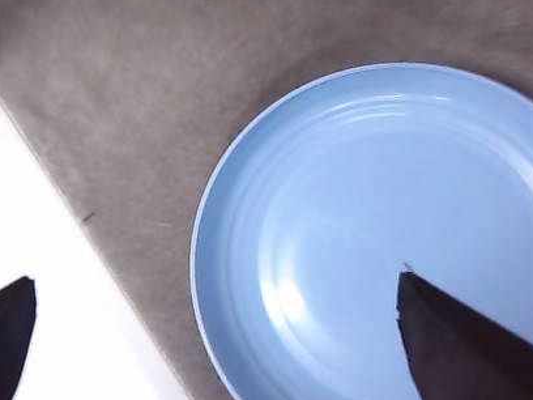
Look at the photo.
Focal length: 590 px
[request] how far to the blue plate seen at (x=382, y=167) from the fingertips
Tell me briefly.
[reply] Distance from the fingertips to the blue plate: 8.0 inches.
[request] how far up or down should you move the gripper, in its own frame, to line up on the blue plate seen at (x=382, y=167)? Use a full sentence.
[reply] Shift 1.8 inches down.
